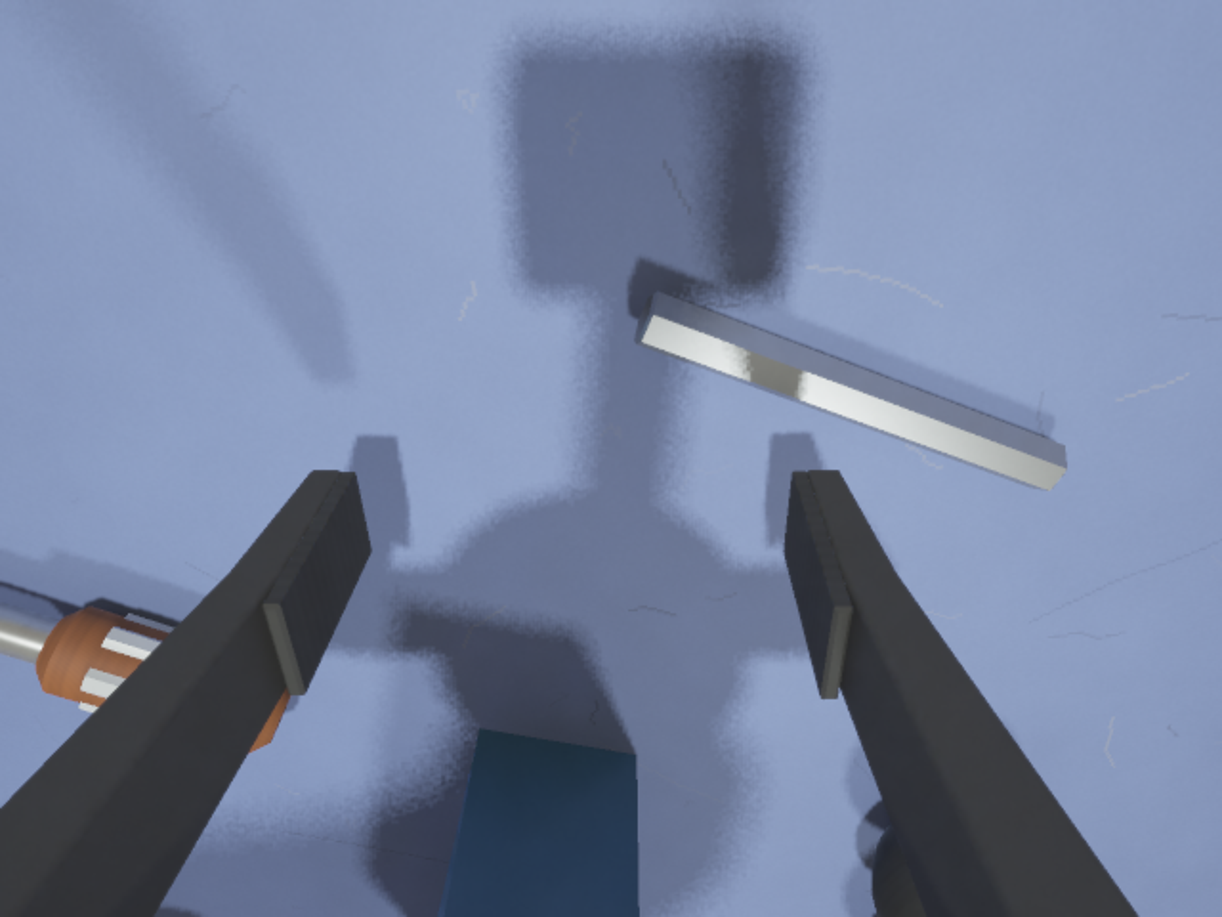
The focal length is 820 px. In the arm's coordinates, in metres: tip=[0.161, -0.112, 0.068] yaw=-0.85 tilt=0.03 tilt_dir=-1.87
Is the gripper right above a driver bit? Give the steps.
Driver bit: pixel (846, 392)
Spot straight below the gripper: (581, 434)
Offset right in the image ≈ 0.044 m
Offset up in the image ≈ 0.012 m
Image right, in the arm's axes = (cos(yaw), sin(yaw)) = (cos(-0.85), sin(-0.85)) = (0.660, -0.751)
Image up, in the arm's axes = (-sin(yaw), cos(yaw)) = (0.751, 0.660)
Move = offset right × image right + offset up × image up = 0.044 × (0.660, -0.751) + 0.012 × (0.751, 0.660) = (0.038, -0.025) m
Goal = tip + move = (0.161, -0.112) + (0.038, -0.025) = (0.199, -0.137) m
Distance to move = √(0.038² + (-0.025)²) = 0.045 m
Lined up (within 0.02 m)? 0.045 ≥ 0.02, so no
